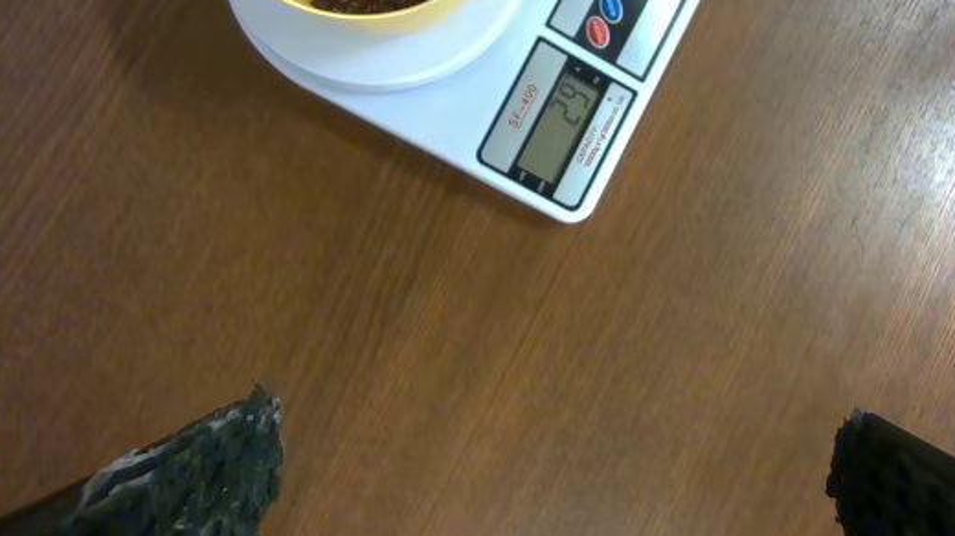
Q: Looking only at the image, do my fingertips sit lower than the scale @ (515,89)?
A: Yes
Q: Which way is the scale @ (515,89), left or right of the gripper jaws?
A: Left
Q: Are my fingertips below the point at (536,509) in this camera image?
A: No
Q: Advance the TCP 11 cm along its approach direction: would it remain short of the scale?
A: Yes
